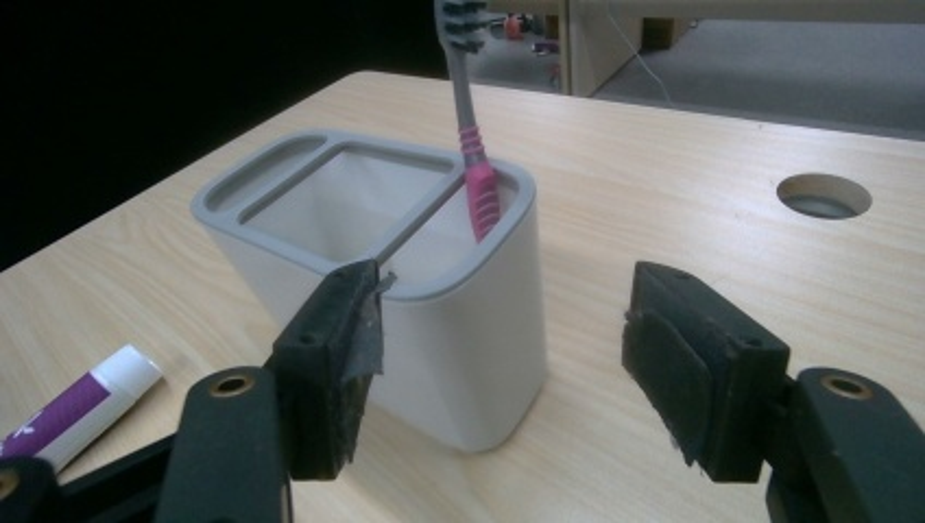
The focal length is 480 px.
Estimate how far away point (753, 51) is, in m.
1.927
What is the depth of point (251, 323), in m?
0.312
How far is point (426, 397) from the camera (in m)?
0.192
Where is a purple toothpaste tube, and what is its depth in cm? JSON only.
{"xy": [66, 426], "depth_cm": 24.7}
